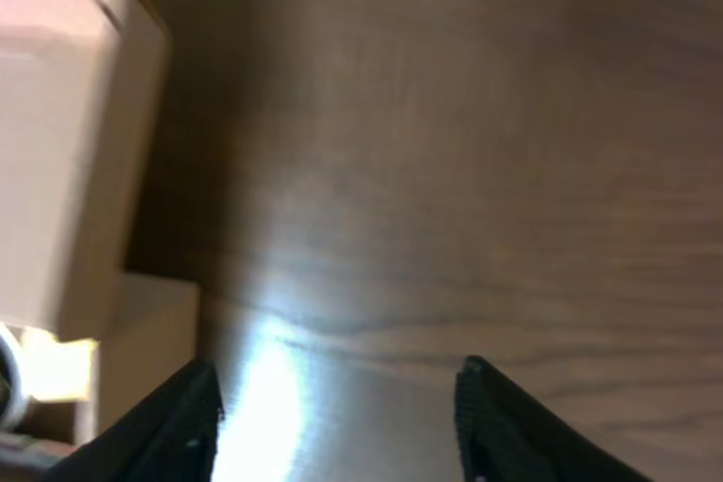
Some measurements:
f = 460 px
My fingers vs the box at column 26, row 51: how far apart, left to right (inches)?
left by 5.2 inches
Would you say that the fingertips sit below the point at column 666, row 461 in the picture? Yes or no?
no
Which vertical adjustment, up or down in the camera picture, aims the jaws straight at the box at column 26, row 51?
up
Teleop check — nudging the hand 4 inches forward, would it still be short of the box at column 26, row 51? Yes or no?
yes
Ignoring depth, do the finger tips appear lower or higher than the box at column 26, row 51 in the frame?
lower
